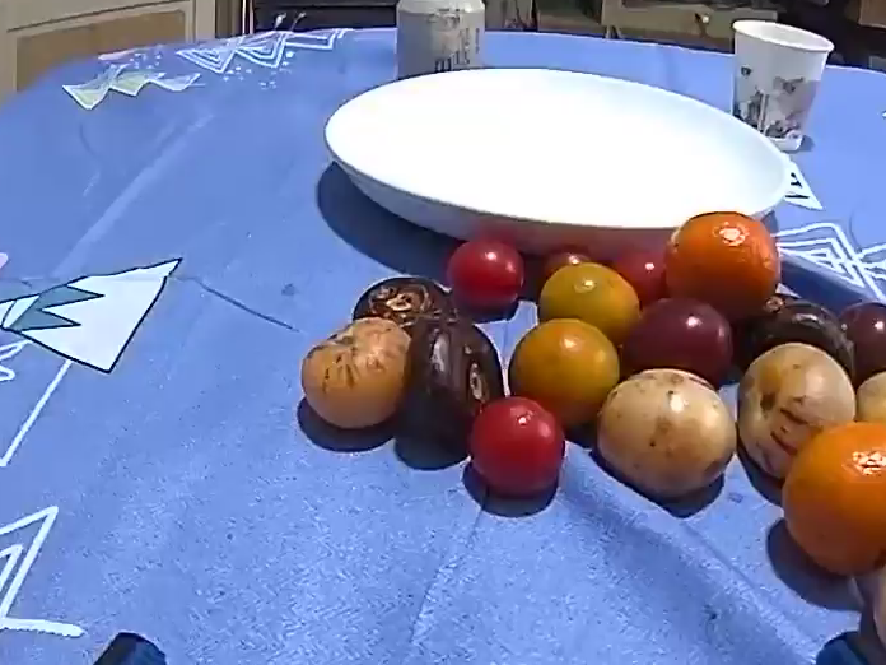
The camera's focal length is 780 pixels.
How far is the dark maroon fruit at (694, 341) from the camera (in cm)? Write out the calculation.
Real size ≈ 3.7 cm
Opposite edges: (630, 333), (732, 346)
Size in the image = sqrt((732 - 630)^2 + (346 - 333)^2) = 103 px
Distance from the camera = focal length * real size / size in the image = 780 * 3.7 / 103 = 28.0 cm
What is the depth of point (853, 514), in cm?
20.4
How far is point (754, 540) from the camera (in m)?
0.237
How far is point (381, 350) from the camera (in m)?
0.258
